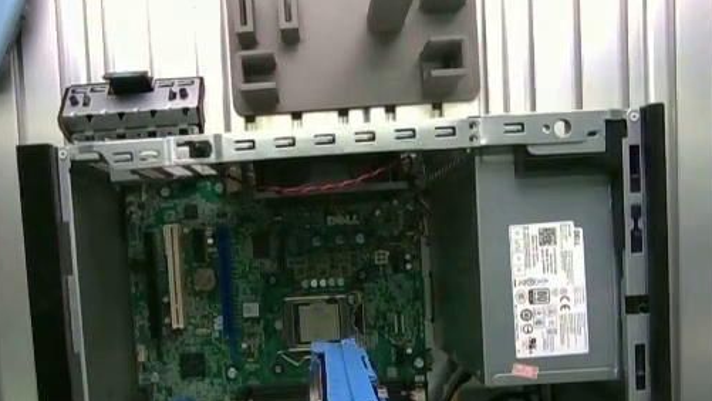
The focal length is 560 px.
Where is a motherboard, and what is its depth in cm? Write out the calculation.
Pixel: (245, 277)
Edges: (135, 326), (424, 310)
Span in the image = √((424 − 135)² + (326 − 310)²) = 289 px
Physical span ≈ 24.3 cm
Distance = focal length × physical span / span in the image = 560 × 24.3 / 289 = 47.1 cm
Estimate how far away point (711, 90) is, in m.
0.470
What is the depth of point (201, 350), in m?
0.472
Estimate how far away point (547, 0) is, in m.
0.470
